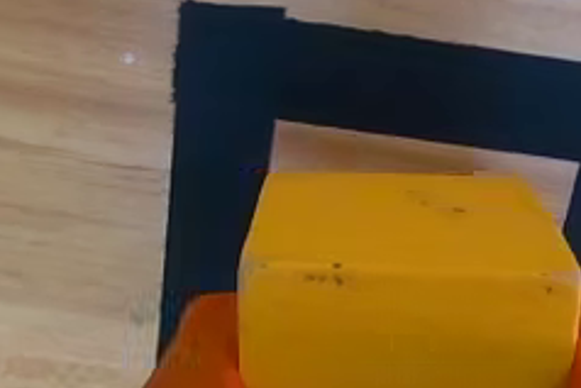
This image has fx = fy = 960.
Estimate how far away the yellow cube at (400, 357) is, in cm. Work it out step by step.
Actual size ≈ 4.0 cm
Opposite edges: (240, 357), (570, 357)
Size in the image = 570 - 240 = 330 px
Distance from the camera = focal length * actual size / size in the image = 960 * 4.0 / 330 = 11.6 cm
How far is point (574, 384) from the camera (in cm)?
11.7
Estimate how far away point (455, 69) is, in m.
0.187
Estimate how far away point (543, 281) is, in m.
0.112
